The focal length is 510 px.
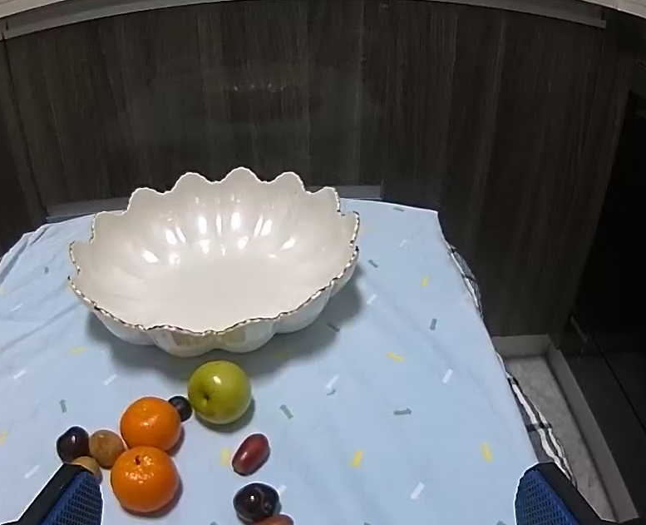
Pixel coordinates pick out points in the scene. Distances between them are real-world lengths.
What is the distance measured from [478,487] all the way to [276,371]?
0.191 m

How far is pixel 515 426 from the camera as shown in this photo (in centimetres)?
36.1

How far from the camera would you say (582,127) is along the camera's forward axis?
0.782 m

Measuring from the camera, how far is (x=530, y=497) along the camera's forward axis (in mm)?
98

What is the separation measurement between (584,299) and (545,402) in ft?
0.774

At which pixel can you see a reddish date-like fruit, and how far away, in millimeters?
(251, 454), 338 millimeters

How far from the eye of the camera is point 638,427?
0.718 m

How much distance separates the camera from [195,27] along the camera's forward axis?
0.675 meters

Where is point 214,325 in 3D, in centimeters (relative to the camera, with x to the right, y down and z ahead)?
(-10.0, 5.8, 46.7)

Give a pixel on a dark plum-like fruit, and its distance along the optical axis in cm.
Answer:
(255, 502), 29.6 cm

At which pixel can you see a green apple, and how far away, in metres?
(219, 392), 0.359 metres

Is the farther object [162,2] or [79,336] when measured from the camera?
[162,2]

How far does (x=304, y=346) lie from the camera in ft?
1.475

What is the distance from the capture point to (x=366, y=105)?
0.760 meters

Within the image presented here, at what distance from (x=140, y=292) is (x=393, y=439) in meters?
0.301

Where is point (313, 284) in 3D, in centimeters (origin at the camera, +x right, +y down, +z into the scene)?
(-1.0, 2.1, 50.9)

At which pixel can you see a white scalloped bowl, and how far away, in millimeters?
(218, 267), 551 millimeters

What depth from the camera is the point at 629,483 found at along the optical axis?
28.47 inches

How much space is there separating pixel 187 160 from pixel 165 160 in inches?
1.45

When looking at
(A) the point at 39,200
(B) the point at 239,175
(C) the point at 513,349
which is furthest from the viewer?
(C) the point at 513,349

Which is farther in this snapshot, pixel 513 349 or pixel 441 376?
pixel 513 349
